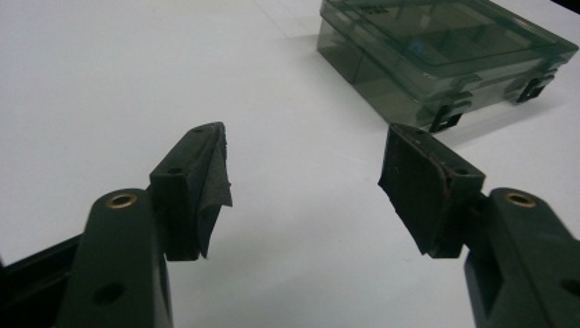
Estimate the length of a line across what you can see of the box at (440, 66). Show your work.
Actual span ≈ 19.3 cm
Endpoints: (334, 66), (558, 66)
Apparent span = 558 − 334 = 224 px
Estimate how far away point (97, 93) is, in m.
0.20
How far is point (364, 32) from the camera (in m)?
0.23
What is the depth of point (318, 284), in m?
0.14
